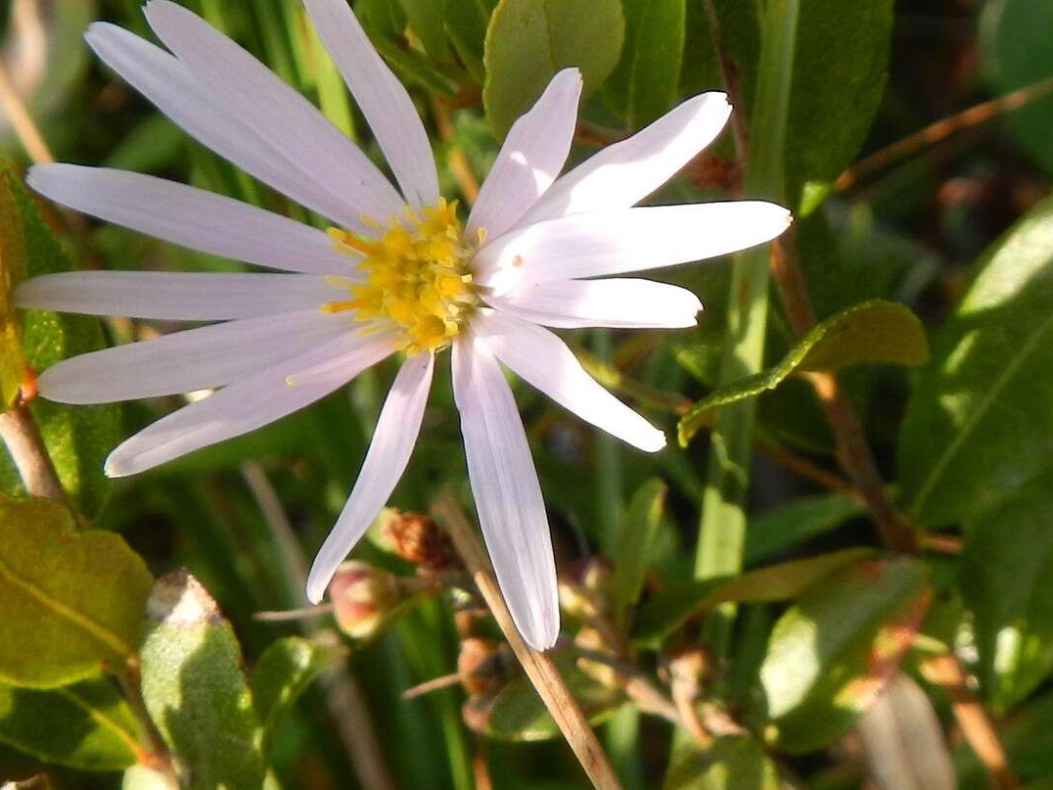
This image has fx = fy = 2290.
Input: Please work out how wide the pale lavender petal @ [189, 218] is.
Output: 3 mm
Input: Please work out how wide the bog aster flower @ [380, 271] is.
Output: 34 mm
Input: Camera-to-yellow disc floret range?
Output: 122 mm
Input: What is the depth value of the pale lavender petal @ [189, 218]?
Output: 117 mm
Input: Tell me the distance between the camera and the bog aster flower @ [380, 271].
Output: 123 mm
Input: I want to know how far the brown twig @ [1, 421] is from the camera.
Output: 110 mm
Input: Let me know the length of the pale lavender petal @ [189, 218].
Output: 17 mm
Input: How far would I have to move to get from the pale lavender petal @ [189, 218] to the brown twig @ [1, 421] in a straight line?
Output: 14 mm
